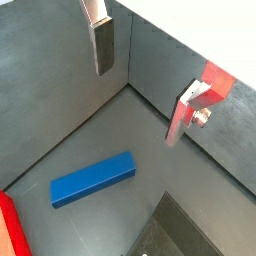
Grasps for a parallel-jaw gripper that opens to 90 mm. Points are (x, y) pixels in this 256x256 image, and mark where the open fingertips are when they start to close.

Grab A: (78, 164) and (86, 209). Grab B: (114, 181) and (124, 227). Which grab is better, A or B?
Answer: A

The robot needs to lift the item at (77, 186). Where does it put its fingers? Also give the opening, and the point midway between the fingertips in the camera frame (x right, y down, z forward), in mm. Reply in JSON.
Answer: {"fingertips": [[91, 163], [98, 198]], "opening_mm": 54, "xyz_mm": [-56, 71, 290]}

